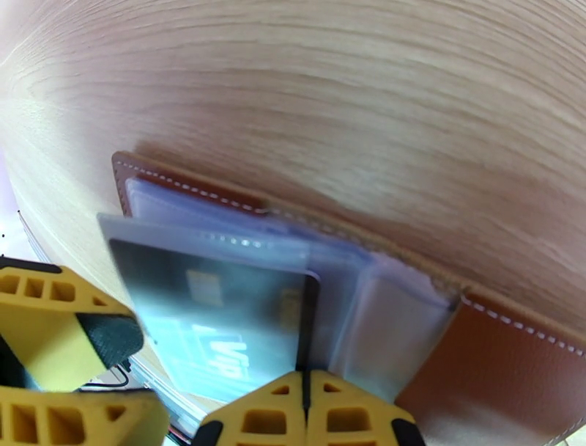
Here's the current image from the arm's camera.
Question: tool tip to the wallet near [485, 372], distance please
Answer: Something like 5.5 centimeters.

